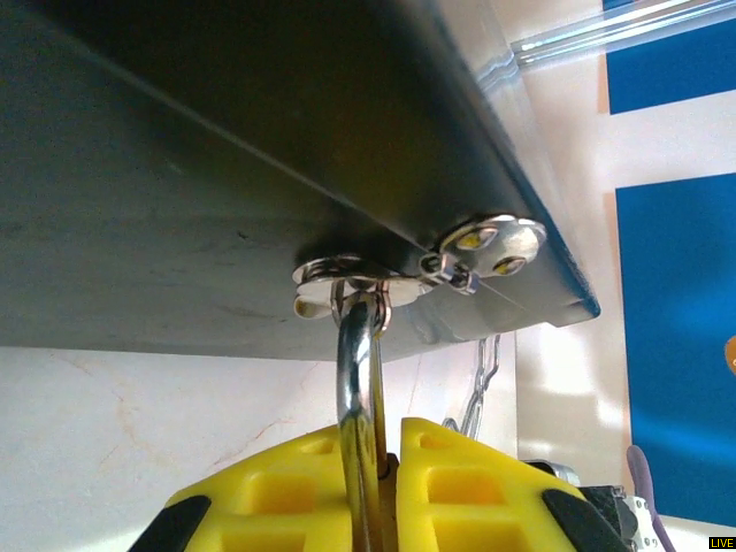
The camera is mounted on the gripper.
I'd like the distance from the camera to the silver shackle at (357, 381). 0.065 m.
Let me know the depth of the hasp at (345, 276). 0.074 m.
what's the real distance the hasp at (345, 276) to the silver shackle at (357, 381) 0.018 m.
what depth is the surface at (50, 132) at 0.047 m.
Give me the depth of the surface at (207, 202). 0.061 m.
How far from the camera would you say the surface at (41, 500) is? 0.114 m.
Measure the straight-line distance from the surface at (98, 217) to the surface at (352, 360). 0.041 m.
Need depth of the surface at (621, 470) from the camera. 0.569 m.
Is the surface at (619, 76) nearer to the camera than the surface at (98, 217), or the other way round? The surface at (98, 217).
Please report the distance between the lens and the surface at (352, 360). 0.066 m.
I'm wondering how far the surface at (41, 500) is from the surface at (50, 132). 0.111 m.
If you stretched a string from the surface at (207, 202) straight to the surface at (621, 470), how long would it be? 0.666 m.
